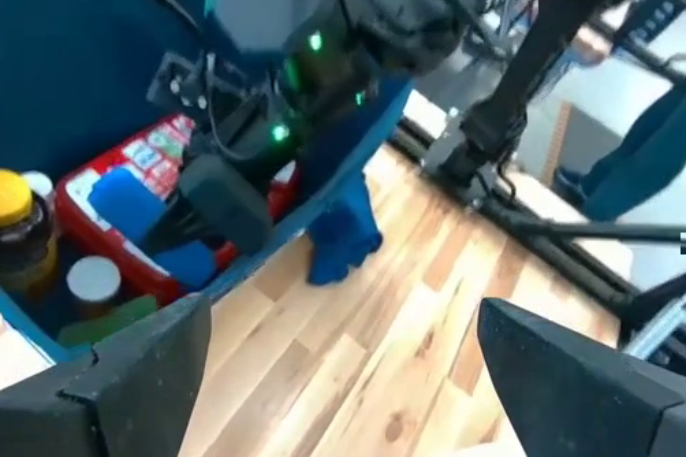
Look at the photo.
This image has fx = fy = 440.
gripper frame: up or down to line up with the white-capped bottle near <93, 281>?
Move the gripper down.

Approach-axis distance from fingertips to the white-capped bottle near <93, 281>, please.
27 cm ahead.

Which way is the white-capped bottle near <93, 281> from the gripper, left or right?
Left.

